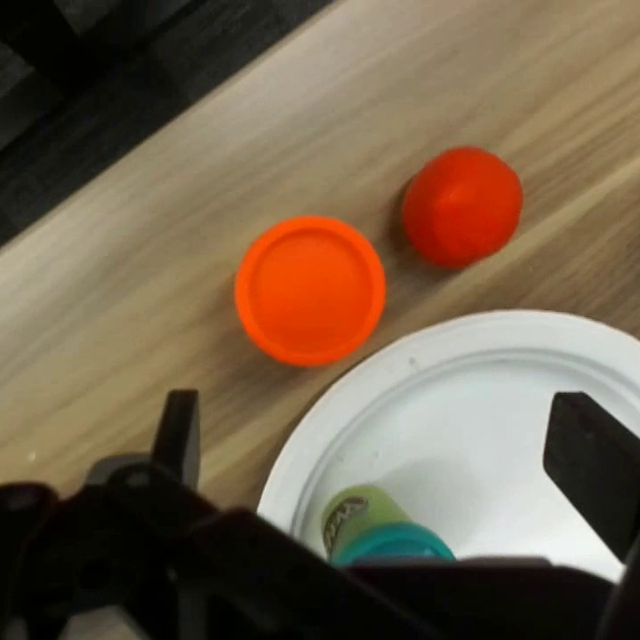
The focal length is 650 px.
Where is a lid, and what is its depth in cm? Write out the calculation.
Position in the image: (310, 272)
Edges: (310, 216), (310, 365)
Size in pixels = 365 - 216 = 149 px
True size ~ 5.1 cm
Depth = focal length * true size / size in pixels = 650 * 5.1 / 149 = 22.2 cm
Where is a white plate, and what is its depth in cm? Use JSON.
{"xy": [425, 425], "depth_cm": 29.3}
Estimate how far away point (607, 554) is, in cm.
31.5
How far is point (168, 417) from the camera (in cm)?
14.0
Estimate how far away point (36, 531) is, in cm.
10.0
